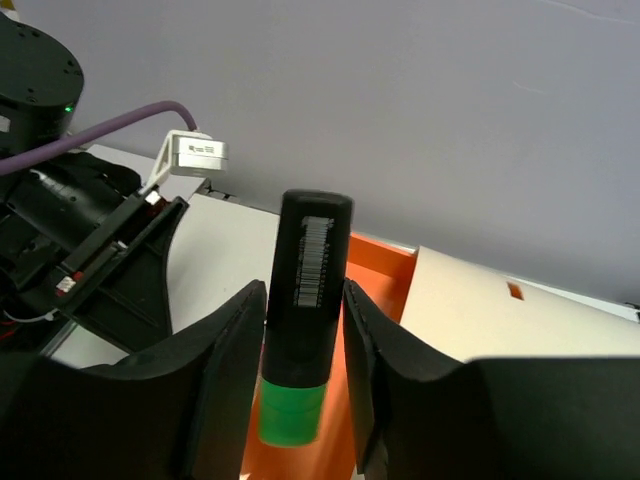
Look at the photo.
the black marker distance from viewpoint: 13 centimetres
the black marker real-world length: 9 centimetres
